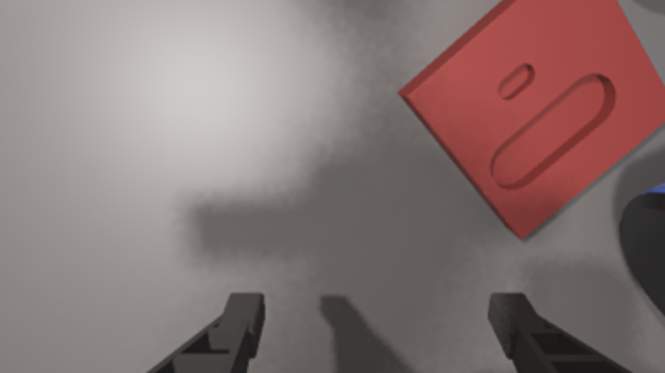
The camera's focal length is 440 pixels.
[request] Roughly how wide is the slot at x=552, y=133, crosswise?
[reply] 2cm
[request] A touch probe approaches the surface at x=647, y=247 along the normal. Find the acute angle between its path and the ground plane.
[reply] 0 degrees
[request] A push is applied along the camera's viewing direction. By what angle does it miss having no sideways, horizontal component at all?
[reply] 21 degrees
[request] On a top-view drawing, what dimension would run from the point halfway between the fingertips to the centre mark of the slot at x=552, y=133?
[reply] 8cm
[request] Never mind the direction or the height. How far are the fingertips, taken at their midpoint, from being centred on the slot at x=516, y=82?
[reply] 8cm
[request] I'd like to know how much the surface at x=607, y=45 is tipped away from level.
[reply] 0 degrees
